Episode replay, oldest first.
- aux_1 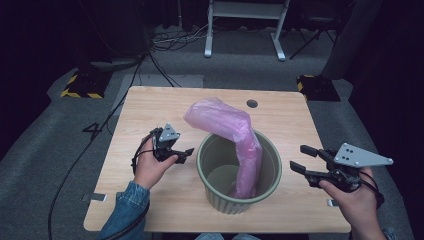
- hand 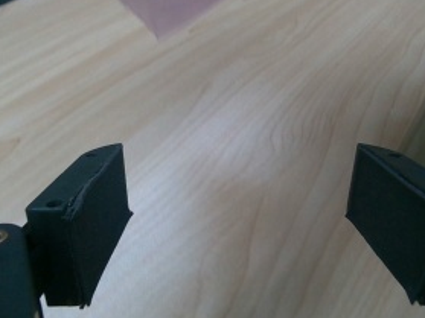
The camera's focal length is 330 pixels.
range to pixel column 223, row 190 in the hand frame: 20.3 cm
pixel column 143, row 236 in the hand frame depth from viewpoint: 18.7 cm
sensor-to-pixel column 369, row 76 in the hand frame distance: 26.3 cm
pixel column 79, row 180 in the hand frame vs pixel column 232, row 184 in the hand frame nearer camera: Pixel column 79, row 180 in the hand frame
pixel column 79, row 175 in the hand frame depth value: 7.5 cm
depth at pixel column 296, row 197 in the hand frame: 20.0 cm
